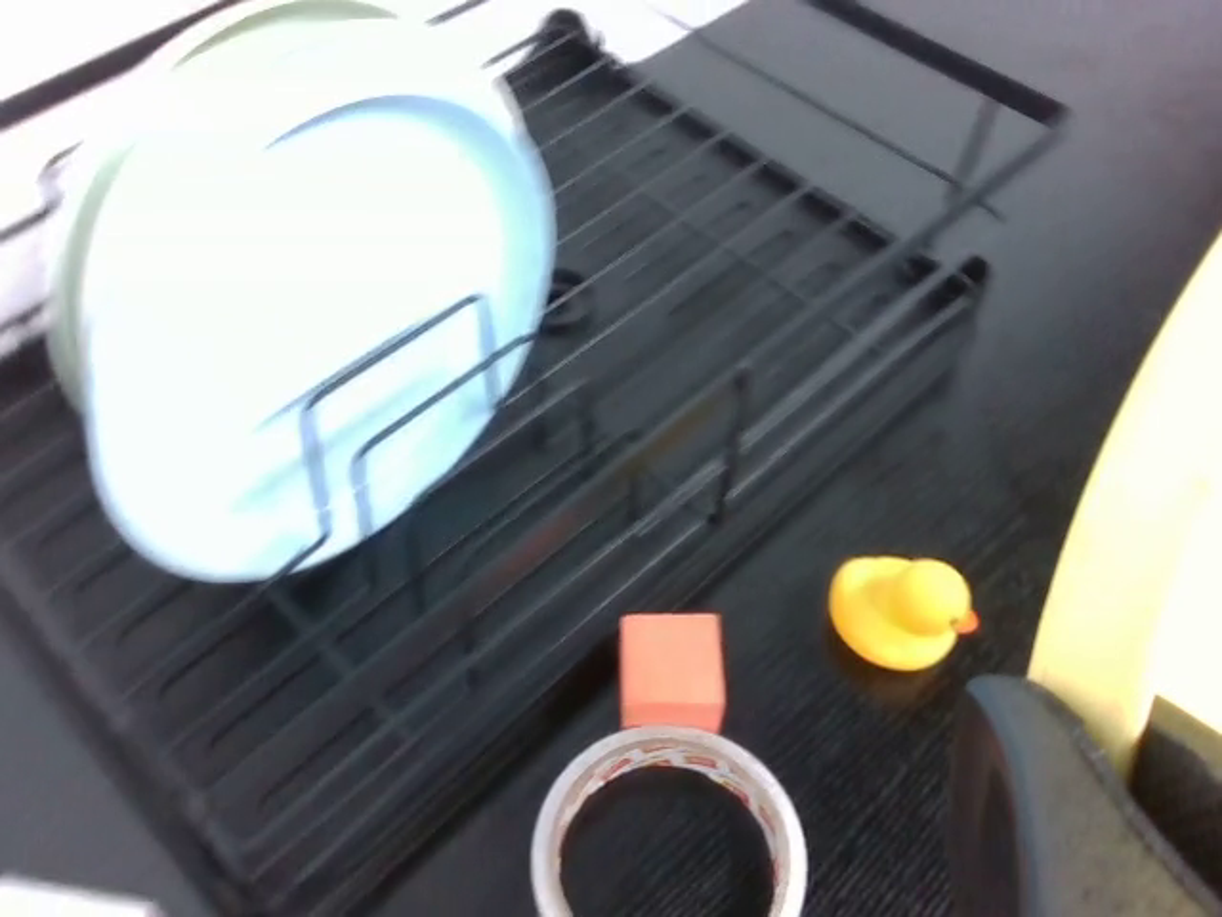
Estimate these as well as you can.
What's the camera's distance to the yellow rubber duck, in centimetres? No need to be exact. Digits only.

45

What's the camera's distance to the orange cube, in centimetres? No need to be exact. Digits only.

43

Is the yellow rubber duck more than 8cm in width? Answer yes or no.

no

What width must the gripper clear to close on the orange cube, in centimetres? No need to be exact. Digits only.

4

